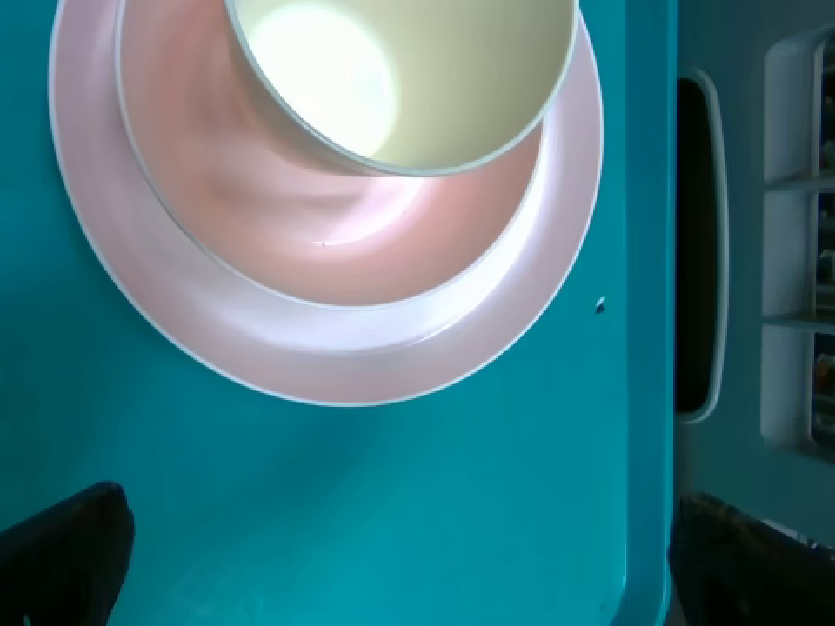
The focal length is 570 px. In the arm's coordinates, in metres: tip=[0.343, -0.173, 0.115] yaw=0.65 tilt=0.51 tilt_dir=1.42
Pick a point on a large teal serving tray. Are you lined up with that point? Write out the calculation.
Large teal serving tray: at (461, 506)
Spot straight below the gripper: (287, 383)
Error right in the picture ≈ 0.078 m
Error up in the picture ≈ -0.066 m
Picture right, in the arm's axes = (cos(yaw), sin(yaw)) = (cos(0.65), sin(0.65)) = (0.796, 0.605)
Picture up, in the arm's axes = (-sin(yaw), cos(yaw)) = (-0.605, 0.796)
Move = error right × picture right + error up × picture up = 0.078 × (0.796, 0.605) + (-0.066) × (-0.605, 0.796) = (0.102, -0.005) m
Goal = tip + move = (0.343, -0.173) + (0.102, -0.005) = (0.445, -0.178) m
Distance to move = √(0.102² + (-0.005)²) = 0.102 m
Lined up (within 0.02 m)? 0.102 ≥ 0.02, so no
